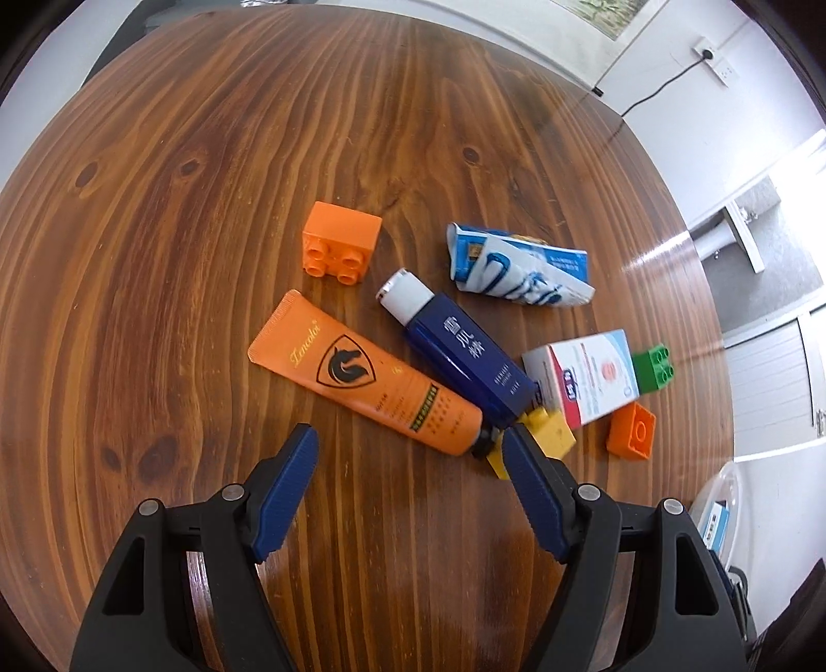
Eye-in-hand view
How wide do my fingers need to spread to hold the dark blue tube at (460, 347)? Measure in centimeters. About 3cm.
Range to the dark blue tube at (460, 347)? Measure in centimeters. Around 12cm.
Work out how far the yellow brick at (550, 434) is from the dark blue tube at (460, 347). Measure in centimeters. Close to 5cm.
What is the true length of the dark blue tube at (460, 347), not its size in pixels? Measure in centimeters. around 8cm
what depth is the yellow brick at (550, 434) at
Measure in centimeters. 12cm, roughly.
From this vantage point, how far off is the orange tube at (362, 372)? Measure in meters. Looks like 0.11m.
